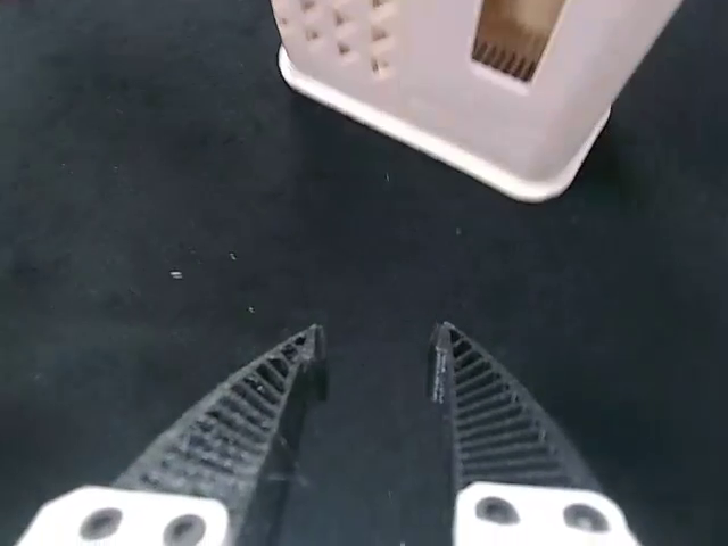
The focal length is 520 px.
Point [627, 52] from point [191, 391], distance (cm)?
17.6 cm or so.

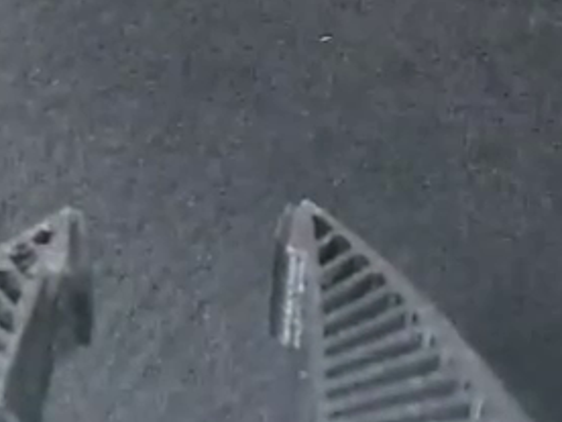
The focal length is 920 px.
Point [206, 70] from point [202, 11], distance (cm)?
1.4 cm or so.

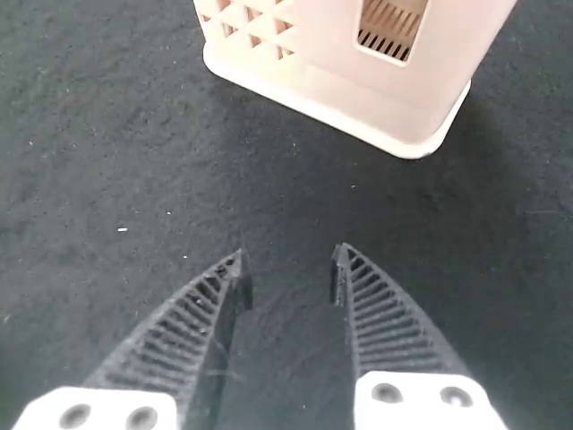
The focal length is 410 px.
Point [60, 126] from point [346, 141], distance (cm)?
15.4 cm or so.

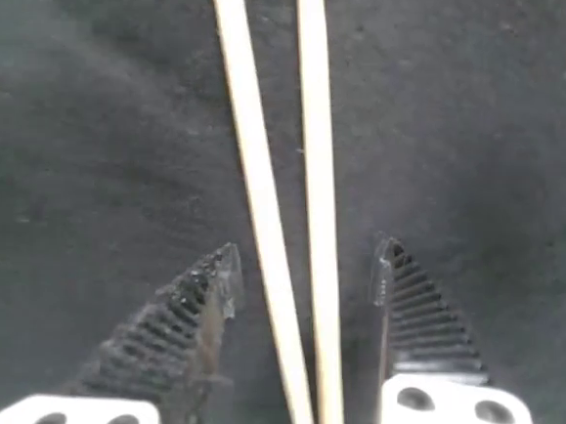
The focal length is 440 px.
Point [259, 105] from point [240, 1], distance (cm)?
2.5 cm or so.

